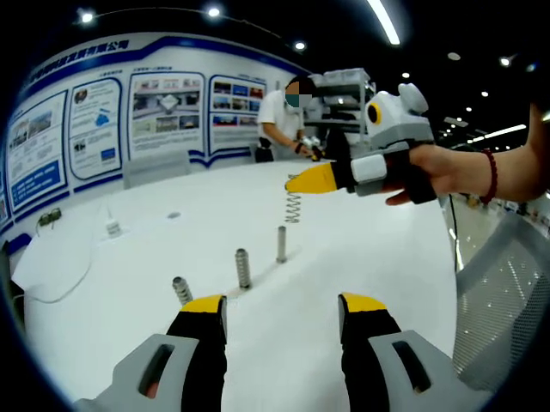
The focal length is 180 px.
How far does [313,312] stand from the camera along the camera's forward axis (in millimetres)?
184

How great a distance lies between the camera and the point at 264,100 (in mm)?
1306

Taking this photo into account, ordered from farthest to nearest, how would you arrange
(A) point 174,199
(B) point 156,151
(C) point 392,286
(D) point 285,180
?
(B) point 156,151, (D) point 285,180, (A) point 174,199, (C) point 392,286

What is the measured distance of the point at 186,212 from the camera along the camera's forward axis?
44.5 cm

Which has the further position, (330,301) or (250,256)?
(250,256)

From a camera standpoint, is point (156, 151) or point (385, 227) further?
point (156, 151)

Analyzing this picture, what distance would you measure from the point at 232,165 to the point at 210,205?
6.952 feet

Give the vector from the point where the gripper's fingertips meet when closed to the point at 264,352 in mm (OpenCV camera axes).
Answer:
(-18, 77, 19)

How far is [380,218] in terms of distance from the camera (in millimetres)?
429

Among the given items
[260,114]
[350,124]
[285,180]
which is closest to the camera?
[285,180]

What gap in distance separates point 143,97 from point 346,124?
2.486 metres

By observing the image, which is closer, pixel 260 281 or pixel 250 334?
pixel 250 334

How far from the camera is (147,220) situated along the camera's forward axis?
389 millimetres

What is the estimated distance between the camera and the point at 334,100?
10.939ft

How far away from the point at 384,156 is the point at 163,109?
7.332ft

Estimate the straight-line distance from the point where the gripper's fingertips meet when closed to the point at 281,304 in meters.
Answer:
0.095

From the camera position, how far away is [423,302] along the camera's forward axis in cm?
16.6

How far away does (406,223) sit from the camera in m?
0.398

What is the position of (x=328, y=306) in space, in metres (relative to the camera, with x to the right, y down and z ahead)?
(0.058, 0.114, 0.189)

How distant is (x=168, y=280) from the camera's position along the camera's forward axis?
0.214 m

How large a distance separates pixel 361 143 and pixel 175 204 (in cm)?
214.2

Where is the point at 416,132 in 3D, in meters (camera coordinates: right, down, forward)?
(0.142, -0.081, 0.137)

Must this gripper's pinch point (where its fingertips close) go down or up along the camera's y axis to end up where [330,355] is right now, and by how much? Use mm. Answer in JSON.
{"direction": "down", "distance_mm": 80}

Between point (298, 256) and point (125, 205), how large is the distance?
0.631 metres

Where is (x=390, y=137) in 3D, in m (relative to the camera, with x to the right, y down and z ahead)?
(0.119, -0.078, 0.158)

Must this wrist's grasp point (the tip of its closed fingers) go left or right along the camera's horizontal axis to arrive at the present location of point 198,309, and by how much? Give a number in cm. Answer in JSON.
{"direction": "left", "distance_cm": 4.8}

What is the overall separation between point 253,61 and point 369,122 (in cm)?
288.3
